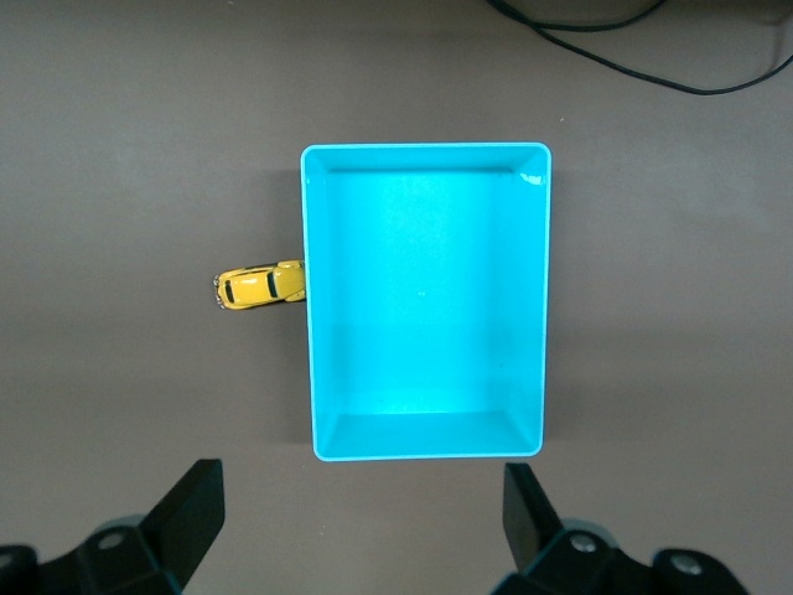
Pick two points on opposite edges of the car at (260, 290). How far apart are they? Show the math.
True span ≈ 4.4 cm
Edge pixels: (257, 267), (263, 305)
Span in the image = √((263 - 257)² + (305 - 267)²) = 38 px
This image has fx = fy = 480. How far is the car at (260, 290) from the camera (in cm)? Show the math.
Depth = focal length × true span / span in the image = 480 × 4.4 / 38 = 55.6 cm
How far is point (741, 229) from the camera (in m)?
0.564
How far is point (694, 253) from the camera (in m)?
0.567
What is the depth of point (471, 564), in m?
0.623
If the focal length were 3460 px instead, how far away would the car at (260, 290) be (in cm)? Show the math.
Depth = focal length × true span / span in the image = 3460 × 4.4 / 38 = 400.6 cm
